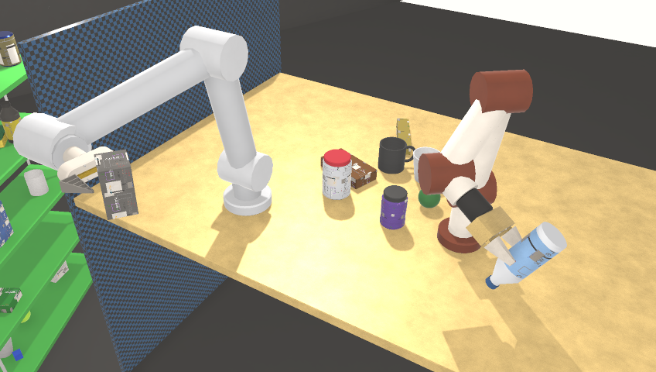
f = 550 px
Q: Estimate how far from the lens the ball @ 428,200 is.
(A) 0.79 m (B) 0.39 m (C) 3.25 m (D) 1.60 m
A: D
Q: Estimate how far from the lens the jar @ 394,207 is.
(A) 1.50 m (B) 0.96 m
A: A
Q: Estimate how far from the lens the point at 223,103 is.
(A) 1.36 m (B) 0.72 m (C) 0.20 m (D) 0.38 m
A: A
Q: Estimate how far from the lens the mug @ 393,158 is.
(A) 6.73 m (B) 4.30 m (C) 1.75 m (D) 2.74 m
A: C
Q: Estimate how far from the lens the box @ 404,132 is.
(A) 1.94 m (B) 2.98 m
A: A
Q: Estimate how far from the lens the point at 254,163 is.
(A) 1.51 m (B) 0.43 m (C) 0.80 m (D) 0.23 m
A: A
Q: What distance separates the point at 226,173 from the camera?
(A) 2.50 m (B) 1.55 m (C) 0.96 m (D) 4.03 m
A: B
